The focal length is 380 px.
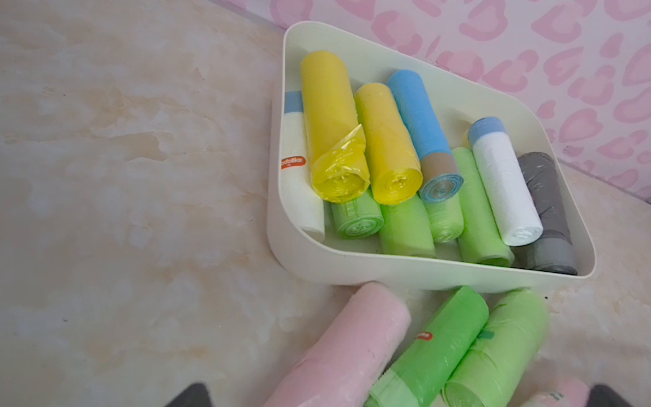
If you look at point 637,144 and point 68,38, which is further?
point 637,144

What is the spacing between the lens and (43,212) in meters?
0.31

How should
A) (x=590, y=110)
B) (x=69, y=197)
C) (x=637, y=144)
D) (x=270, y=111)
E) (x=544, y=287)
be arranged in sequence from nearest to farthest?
(x=69, y=197) → (x=544, y=287) → (x=270, y=111) → (x=590, y=110) → (x=637, y=144)

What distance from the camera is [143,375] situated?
0.28 metres

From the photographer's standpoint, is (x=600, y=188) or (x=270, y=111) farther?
(x=600, y=188)

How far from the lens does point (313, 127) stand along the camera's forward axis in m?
0.34

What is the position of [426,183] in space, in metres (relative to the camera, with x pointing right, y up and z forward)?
(0.097, 0.018, 0.348)

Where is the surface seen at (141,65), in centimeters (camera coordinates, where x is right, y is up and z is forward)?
(-17.0, 12.5, 40.0)

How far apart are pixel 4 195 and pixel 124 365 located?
14.0 centimetres

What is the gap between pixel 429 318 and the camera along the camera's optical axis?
0.36 metres

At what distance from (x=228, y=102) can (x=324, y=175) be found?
6.19 inches

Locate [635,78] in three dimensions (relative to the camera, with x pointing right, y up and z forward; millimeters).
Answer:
(474, 179, 496)

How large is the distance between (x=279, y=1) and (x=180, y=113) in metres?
0.22

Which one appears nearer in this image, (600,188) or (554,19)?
(554,19)

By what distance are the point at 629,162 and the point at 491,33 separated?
1.299 feet

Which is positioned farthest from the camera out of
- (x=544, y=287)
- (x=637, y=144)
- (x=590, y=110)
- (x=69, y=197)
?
(x=637, y=144)

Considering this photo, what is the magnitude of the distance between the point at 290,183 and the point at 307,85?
0.09 meters

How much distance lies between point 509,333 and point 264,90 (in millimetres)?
345

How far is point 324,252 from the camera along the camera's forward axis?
0.28m

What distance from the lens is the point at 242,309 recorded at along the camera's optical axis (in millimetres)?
315

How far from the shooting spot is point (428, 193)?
1.186ft

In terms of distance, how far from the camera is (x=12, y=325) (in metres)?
0.27

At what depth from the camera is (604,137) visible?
587 mm
